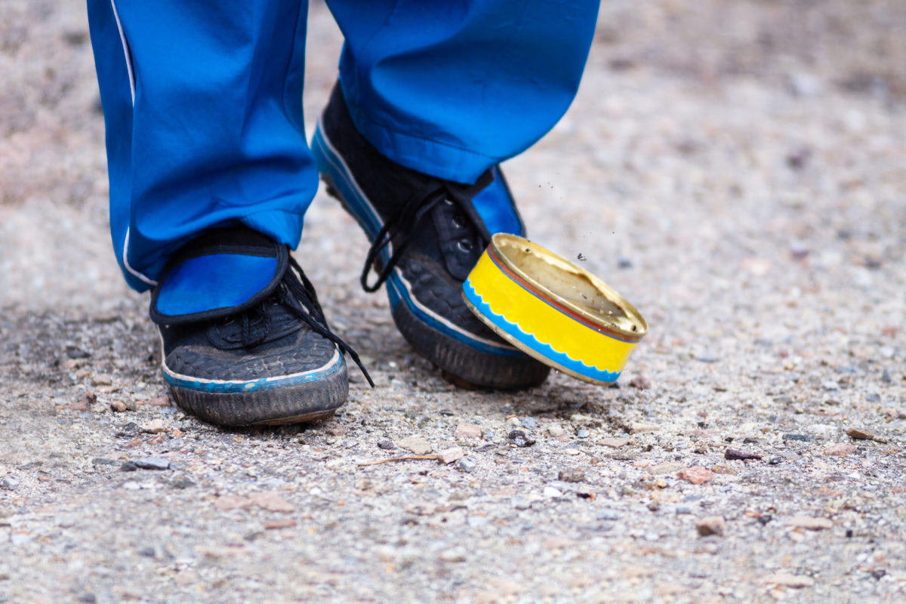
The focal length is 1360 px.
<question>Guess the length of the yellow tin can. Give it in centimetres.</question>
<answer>Approximately 9.7 centimeters.</answer>
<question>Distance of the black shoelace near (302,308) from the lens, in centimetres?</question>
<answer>Approximately 75.1 centimeters.</answer>
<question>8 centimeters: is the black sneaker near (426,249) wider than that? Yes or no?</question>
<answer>Yes.</answer>
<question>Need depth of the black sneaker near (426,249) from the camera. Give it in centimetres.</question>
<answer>Approximately 81.1 centimeters.</answer>
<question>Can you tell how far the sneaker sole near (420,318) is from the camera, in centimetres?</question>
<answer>Approximately 79.9 centimeters.</answer>
